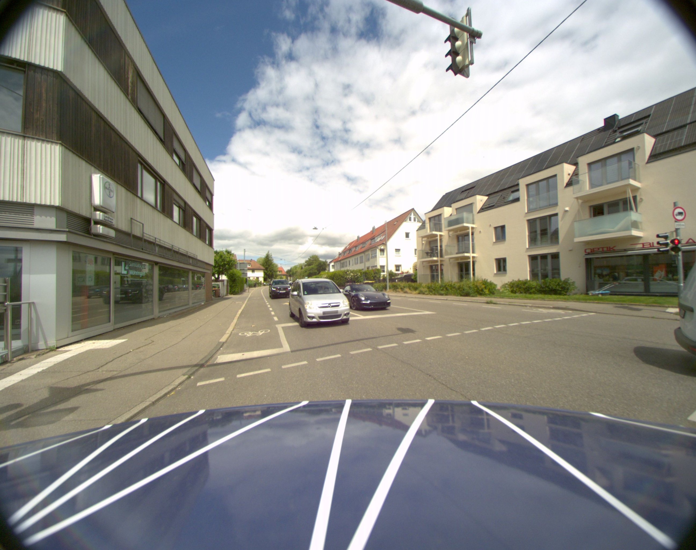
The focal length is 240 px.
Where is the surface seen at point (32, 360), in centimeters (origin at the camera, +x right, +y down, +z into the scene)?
(-644, 168, 496)

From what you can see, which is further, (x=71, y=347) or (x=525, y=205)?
(x=525, y=205)

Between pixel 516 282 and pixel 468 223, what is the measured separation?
7.03 m

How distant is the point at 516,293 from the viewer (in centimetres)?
1834

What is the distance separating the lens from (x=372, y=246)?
47559 millimetres

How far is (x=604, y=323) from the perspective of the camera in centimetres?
817

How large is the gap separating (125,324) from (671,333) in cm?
1300

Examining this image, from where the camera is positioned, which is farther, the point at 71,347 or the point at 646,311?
the point at 71,347

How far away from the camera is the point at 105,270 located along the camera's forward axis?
281 inches

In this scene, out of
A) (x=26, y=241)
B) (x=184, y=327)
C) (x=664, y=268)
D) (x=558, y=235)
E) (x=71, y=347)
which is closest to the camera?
(x=664, y=268)

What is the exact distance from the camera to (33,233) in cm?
512

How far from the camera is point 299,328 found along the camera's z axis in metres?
8.48

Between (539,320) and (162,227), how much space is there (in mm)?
15650

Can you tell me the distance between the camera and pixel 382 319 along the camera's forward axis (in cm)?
974

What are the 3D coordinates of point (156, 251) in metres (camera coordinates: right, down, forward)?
(-7.81, -1.05, 9.91)

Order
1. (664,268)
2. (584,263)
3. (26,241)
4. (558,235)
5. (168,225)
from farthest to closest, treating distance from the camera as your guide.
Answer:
1. (558,235)
2. (584,263)
3. (168,225)
4. (26,241)
5. (664,268)

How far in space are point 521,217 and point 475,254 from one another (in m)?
4.72

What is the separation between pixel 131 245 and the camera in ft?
27.5

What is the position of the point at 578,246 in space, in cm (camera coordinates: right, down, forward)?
(1510, -206, 1611)

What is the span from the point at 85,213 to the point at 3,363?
363 centimetres

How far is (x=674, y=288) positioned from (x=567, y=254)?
1666cm

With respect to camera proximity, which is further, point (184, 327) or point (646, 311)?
point (184, 327)

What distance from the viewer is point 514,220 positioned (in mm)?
19701
